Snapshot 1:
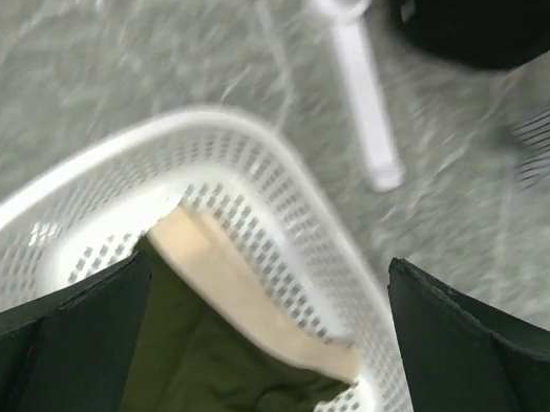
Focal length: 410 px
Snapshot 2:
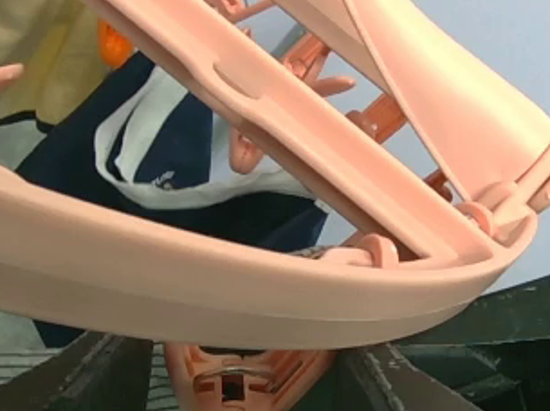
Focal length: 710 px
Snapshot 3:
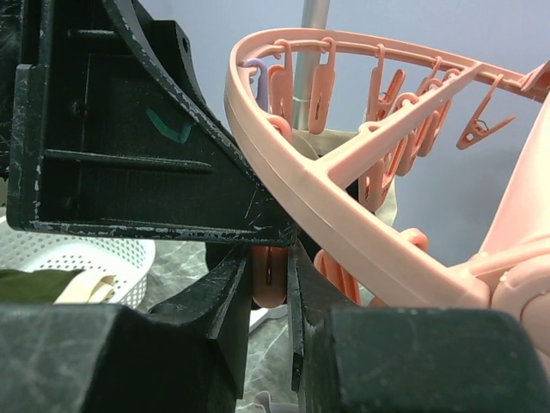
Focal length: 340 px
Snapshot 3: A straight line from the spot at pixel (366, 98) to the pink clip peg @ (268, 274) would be 17.2 inches long.
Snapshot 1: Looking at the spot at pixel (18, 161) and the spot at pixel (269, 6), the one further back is the spot at pixel (269, 6).
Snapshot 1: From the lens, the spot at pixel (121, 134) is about 10.8 inches away.
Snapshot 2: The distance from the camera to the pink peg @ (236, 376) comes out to 5.9 inches.
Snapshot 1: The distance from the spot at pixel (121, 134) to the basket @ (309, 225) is 5.9 inches.
